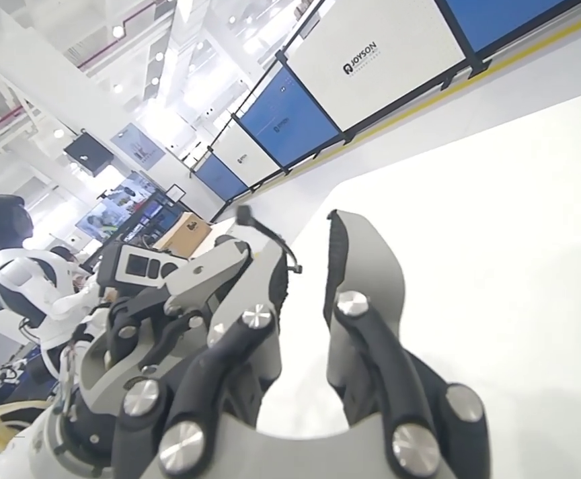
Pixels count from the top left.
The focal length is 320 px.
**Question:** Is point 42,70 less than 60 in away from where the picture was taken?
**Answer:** no

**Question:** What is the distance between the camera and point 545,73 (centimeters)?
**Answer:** 150 cm, roughly.

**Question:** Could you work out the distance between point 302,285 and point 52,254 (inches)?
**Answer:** Looks like 59 in.

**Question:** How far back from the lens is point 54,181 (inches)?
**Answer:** Somewhere near 183 in.

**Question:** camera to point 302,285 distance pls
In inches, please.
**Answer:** Its depth is about 20 in.

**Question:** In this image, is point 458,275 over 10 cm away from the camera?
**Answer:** yes

